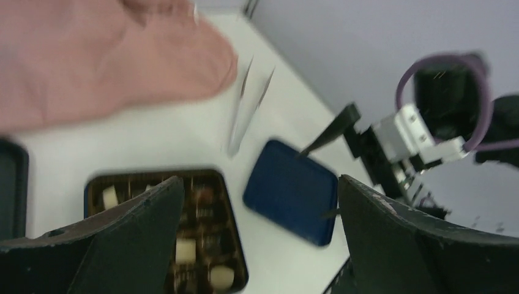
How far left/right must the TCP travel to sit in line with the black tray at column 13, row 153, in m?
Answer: Left 0.327 meters.
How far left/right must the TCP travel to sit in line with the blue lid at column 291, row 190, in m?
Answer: Right 0.057 meters.
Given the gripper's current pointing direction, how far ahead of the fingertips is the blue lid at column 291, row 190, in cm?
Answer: 18.7 centimeters.
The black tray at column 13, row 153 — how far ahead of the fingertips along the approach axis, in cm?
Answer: 13.6 centimeters.
